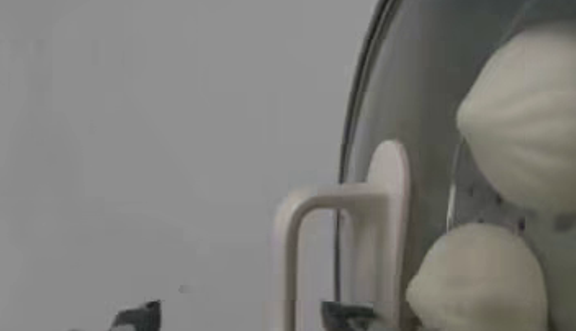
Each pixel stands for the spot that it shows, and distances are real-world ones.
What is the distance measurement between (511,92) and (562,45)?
23 millimetres

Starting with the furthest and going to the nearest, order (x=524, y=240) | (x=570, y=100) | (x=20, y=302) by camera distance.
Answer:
1. (x=20, y=302)
2. (x=524, y=240)
3. (x=570, y=100)

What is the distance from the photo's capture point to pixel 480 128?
23.3cm

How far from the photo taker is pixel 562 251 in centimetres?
25.9

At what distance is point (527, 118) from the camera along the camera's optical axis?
0.218 metres

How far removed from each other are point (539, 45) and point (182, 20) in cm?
33.9

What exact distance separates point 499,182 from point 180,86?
323 mm

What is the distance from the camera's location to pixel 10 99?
0.464 metres

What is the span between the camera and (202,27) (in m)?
0.493

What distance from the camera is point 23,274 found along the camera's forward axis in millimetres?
468

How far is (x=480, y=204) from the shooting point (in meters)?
0.314

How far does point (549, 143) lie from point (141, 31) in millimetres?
370

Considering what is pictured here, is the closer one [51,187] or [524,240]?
[524,240]

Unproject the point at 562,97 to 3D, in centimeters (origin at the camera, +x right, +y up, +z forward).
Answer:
(9.8, 2.4, 21.2)

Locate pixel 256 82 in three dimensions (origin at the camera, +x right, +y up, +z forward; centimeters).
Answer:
(-3.1, 7.6, 50.3)

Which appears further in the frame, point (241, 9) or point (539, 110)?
point (241, 9)

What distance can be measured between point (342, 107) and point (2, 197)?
12.79 inches

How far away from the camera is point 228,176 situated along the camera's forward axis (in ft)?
1.641

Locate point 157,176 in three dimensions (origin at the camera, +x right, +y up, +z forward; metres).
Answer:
(-0.121, -0.010, 0.488)

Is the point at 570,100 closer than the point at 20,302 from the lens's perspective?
Yes

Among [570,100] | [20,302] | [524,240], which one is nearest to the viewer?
[570,100]

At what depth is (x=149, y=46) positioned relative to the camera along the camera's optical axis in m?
0.484
